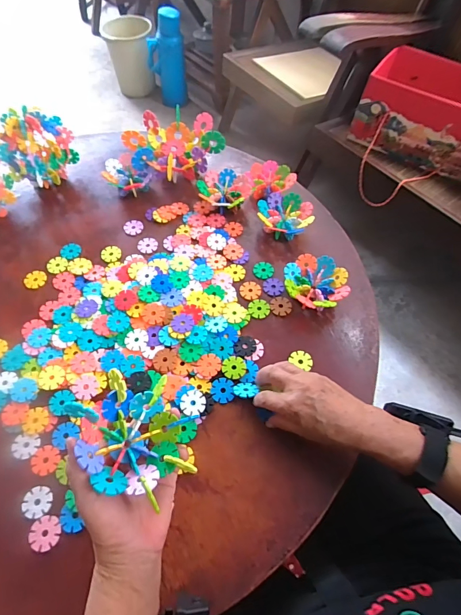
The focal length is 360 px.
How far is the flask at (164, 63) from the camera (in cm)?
155.6
